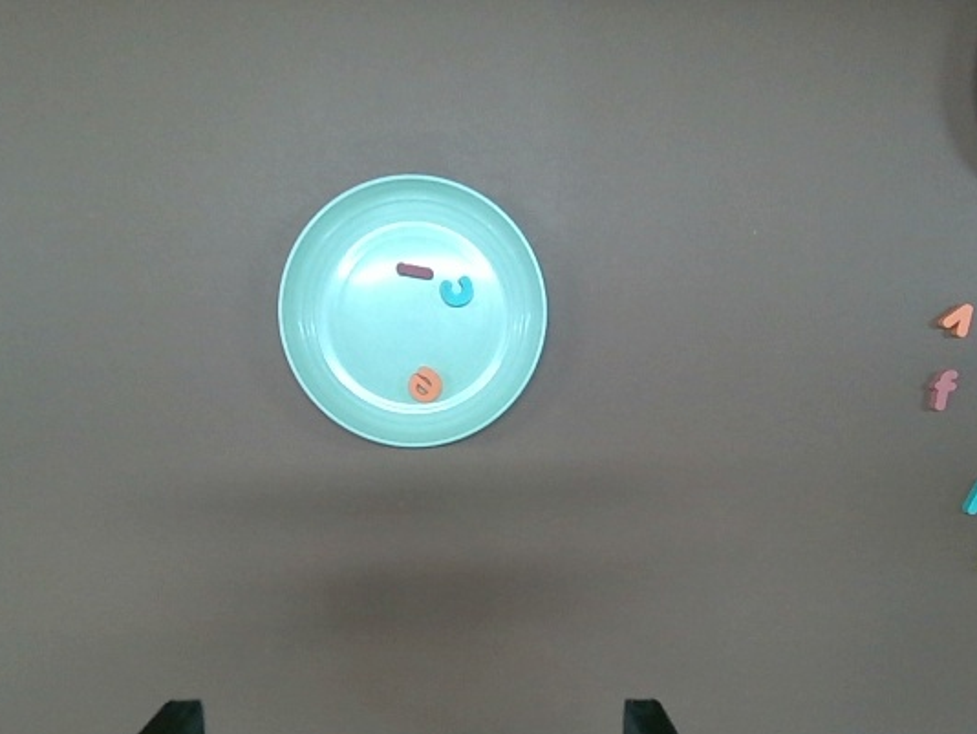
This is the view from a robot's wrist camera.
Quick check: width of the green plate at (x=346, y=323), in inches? Around 7.7in
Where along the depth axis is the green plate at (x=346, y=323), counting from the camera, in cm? Around 53.9cm
